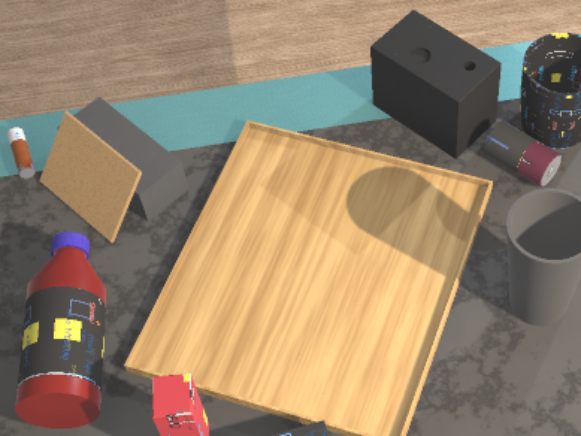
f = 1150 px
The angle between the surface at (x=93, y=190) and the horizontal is 49 deg.
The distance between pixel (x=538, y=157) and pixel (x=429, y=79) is 11.5 centimetres.
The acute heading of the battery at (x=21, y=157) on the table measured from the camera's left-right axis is 71 deg.
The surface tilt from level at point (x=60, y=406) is 90 deg.
